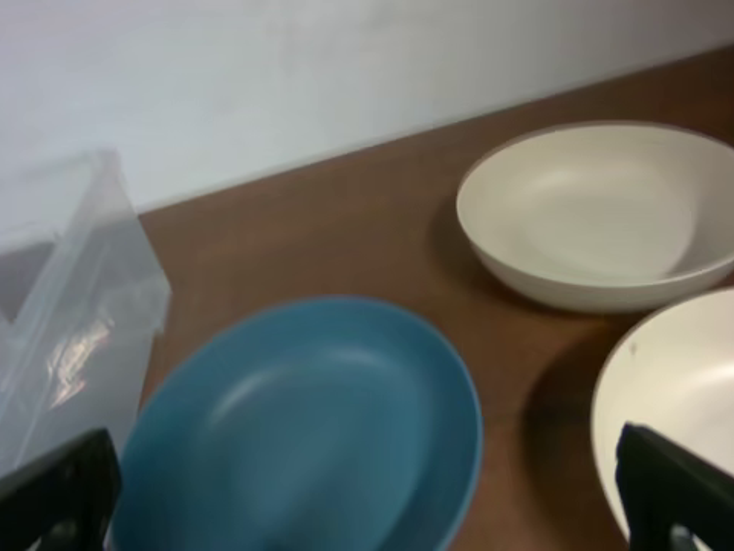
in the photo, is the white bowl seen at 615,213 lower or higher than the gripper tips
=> Higher.
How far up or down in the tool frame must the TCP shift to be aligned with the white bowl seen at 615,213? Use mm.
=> Down 50 mm.
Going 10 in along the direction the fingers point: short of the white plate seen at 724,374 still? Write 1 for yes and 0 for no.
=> 0
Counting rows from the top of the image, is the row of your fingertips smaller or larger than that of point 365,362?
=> Larger.
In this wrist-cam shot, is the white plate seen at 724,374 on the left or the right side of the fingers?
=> Right.
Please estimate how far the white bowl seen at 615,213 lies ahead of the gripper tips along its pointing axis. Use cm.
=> Roughly 31.3 cm.
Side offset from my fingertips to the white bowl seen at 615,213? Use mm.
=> Right 208 mm.
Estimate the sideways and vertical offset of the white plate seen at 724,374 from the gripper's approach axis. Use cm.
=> Right 20.4 cm, down 9.3 cm.
